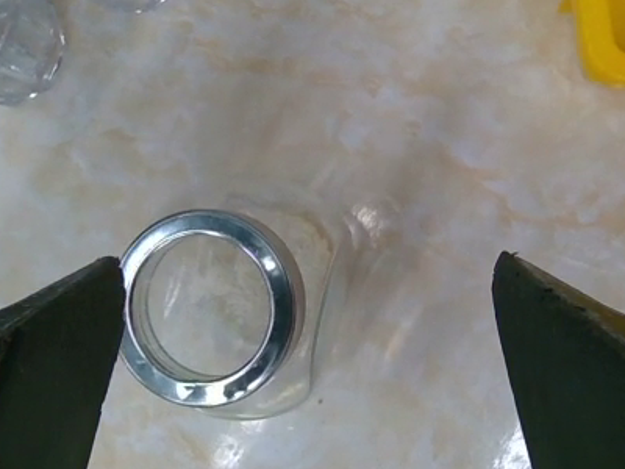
point 388,247 depth from viewpoint:
30.7 cm.
point 342,177 depth from viewpoint:
31.2 cm.
point 13,350 depth from viewpoint:
9.6 cm.
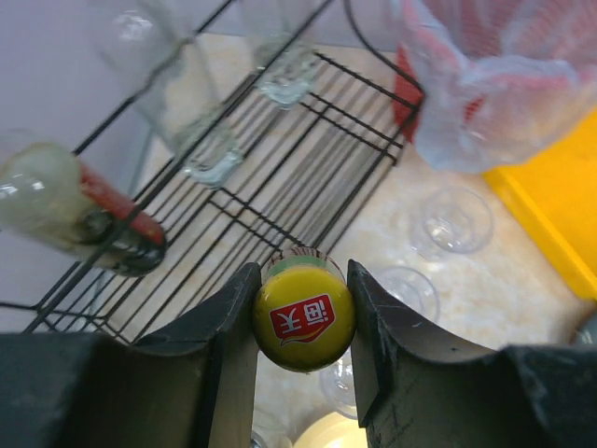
point 494,87 depth from viewpoint:
33.2 cm.
point 582,292 depth from viewpoint:
45.6 cm.
point 543,371 depth from viewpoint:
3.2 cm.
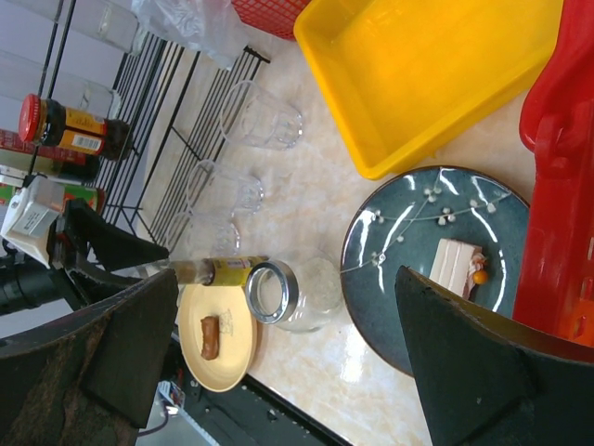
point 312,243 depth from viewpoint:
49.5 cm.
point 558,108 depth from viewpoint:
11.9 cm.
point 64,395 depth from viewpoint:
7.3 cm.
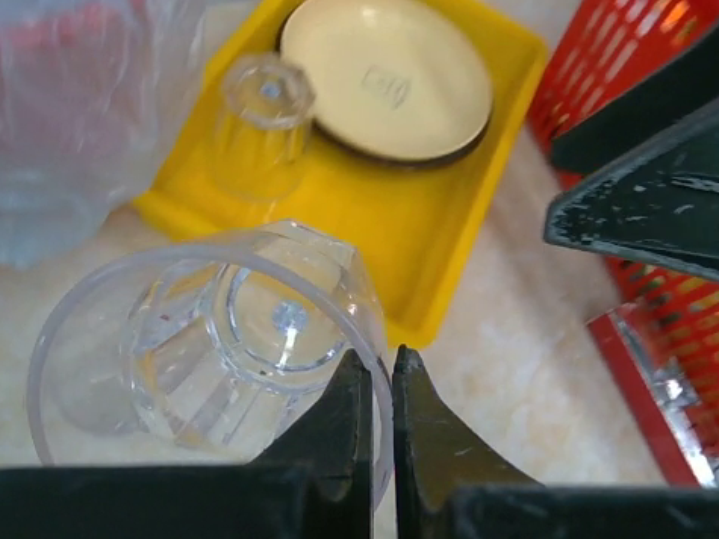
point 365,473 depth from viewpoint:
7.7 cm.
point 533,277 depth from viewpoint:
53.7 cm.
point 616,273 depth from viewpoint:
54.9 cm.
